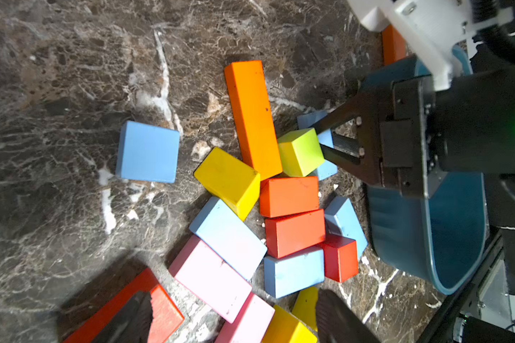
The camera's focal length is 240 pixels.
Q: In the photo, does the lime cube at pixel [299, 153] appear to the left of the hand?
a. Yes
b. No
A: b
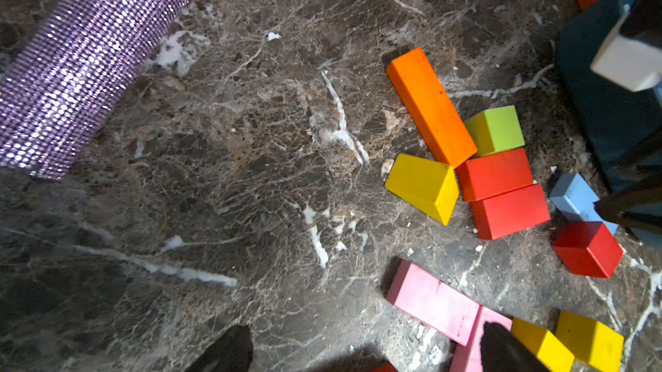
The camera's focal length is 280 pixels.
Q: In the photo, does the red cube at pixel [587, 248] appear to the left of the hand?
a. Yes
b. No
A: b
